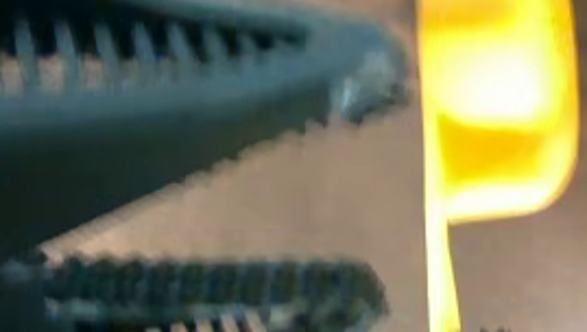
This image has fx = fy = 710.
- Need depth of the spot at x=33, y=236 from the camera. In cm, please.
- around 8.3 cm
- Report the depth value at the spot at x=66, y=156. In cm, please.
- around 8.0 cm
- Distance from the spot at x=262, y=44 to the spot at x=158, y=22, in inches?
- around 0.6 in
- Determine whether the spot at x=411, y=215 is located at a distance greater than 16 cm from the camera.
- yes
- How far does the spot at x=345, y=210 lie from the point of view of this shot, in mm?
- around 282 mm
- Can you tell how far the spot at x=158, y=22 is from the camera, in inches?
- around 4.4 in
